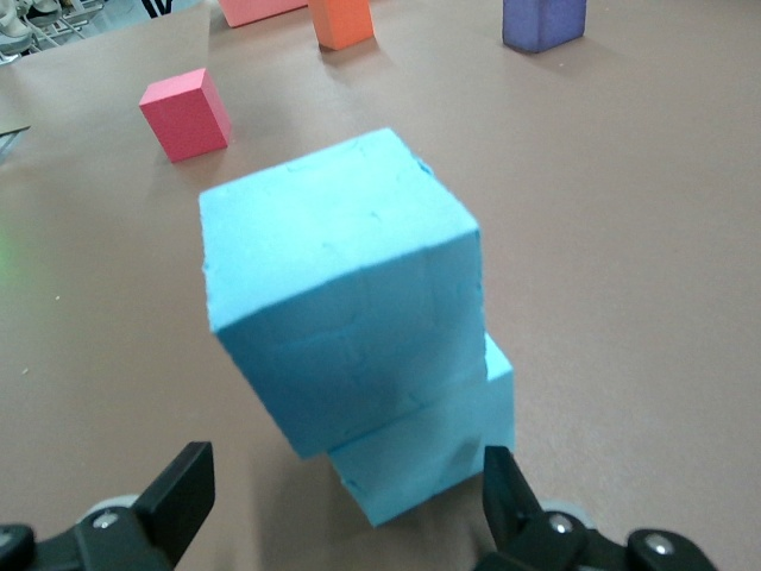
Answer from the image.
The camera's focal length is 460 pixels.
Question: You're trying to reach the blue block near (535,24). Move left or right?
Answer: right

Question: In the camera's picture, would you move the gripper up or down to point at the blue block near (535,24)?
Answer: up

Question: Tell me whether the jaws would still fall short of the blue block near (535,24) once pushed 14 centimetres along their axis.
Answer: yes

